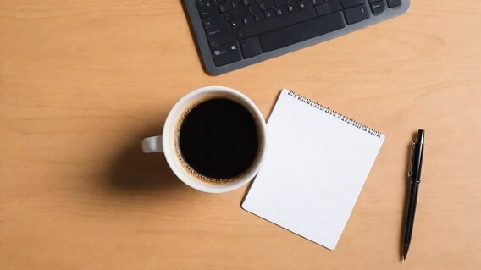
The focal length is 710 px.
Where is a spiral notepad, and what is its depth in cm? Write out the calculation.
Pixel: (312, 168)
Endpoints: (300, 234), (323, 106)
Size in the image = √((323 − 300)² + (234 − 106)²) = 130 px
Physical size ≈ 13.6 cm
Distance = focal length × physical size ÷ size in the image = 710 × 13.6 ÷ 130 = 74.3 cm
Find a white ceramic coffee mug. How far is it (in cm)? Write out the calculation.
Pixel: (173, 148)
Endpoints: (141, 146), (266, 132)
Size in the image = √((266 − 141)² + (146 − 132)²) = 126 px
Physical size ≈ 11.6 cm
Distance = focal length × physical size ÷ size in the image = 710 × 11.6 ÷ 126 = 65.4 cm
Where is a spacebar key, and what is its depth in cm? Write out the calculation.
Pixel: (301, 31)
Endpoints: (262, 44), (341, 19)
Size in the image = √((341 − 262)² + (44 − 19)²) = 83 px
Physical size ≈ 8.6 cm
Distance = focal length × physical size ÷ size in the image = 710 × 8.6 ÷ 83 = 73.6 cm
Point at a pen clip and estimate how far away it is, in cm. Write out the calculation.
Pixel: (411, 159)
Endpoints: (409, 177), (413, 140)
Size in the image = √((413 − 409)² + (177 − 140)²) = 37 px
Physical size ≈ 3.8 cm
Distance = focal length × physical size ÷ size in the image = 710 × 3.8 ÷ 37 = 72.9 cm
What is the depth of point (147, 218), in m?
0.735
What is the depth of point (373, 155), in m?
0.745
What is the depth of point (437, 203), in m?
0.750
